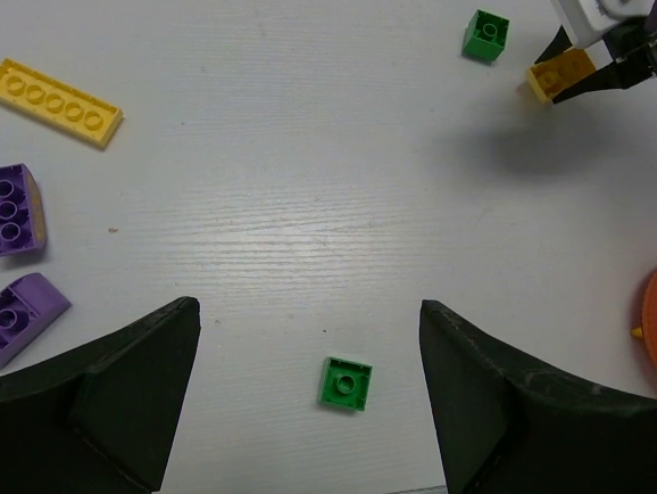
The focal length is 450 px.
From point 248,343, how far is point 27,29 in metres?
0.311

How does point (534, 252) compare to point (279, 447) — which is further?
point (534, 252)

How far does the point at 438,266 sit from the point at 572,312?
0.399 feet

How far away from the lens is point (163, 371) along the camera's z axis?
4.59 inches

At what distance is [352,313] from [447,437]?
9.12 inches

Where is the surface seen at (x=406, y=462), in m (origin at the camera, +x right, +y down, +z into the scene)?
(0.057, 0.159, 0.325)

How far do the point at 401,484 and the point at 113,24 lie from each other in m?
0.432

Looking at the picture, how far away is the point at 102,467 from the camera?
8.6cm

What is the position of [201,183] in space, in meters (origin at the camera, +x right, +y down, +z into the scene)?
(-0.100, -0.050, 0.352)

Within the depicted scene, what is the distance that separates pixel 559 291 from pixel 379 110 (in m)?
0.217

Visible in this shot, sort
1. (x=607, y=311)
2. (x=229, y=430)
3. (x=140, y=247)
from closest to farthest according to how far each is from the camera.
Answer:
(x=229, y=430) < (x=140, y=247) < (x=607, y=311)

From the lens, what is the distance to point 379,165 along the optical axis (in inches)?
14.87

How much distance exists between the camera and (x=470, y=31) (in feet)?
1.328

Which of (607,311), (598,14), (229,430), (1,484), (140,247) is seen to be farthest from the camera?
(607,311)

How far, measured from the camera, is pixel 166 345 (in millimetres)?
119

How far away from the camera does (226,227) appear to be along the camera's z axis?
346mm

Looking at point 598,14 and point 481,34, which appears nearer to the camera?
point 598,14

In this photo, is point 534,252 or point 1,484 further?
point 534,252

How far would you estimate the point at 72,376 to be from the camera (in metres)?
0.080

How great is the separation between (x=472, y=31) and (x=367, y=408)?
1.100 ft

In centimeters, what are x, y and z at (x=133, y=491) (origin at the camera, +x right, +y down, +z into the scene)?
(-4.5, 5.6, 9.9)

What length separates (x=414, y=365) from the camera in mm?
343

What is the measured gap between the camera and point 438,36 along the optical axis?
417 mm
